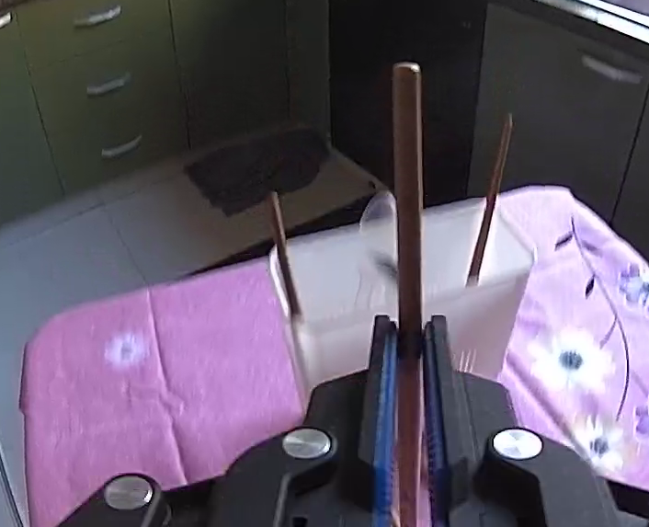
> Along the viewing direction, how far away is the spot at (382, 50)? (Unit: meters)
1.420m
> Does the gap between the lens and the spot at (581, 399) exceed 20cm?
yes
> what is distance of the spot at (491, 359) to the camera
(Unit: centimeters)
35.1cm
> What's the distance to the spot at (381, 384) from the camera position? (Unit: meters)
0.099m
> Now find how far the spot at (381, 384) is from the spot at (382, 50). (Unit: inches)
57.1in
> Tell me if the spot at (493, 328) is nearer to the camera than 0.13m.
no
